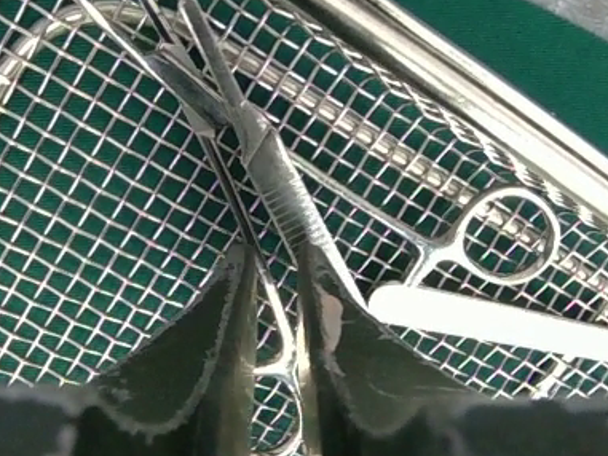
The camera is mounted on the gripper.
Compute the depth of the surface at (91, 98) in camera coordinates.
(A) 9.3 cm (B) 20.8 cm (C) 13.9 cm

C

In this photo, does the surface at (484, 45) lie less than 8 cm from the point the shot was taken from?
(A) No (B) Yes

A

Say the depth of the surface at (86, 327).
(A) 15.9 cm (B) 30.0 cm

A

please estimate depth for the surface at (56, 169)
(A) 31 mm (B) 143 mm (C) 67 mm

B

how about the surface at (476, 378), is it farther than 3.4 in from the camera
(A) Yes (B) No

A

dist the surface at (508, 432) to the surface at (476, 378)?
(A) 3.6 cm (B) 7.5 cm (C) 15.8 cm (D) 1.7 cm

C

